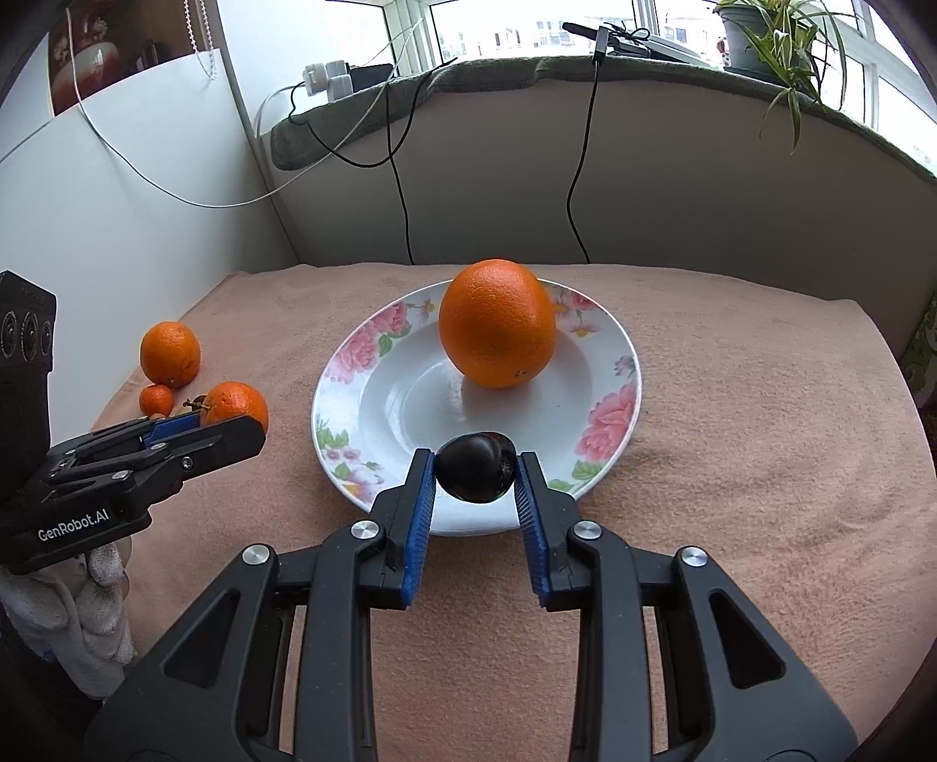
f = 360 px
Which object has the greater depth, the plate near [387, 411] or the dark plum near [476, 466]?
I think the plate.
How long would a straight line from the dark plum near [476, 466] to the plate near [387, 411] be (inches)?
About 4.5in, straight-line.
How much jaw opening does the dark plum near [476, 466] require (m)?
It's about 0.026m across.
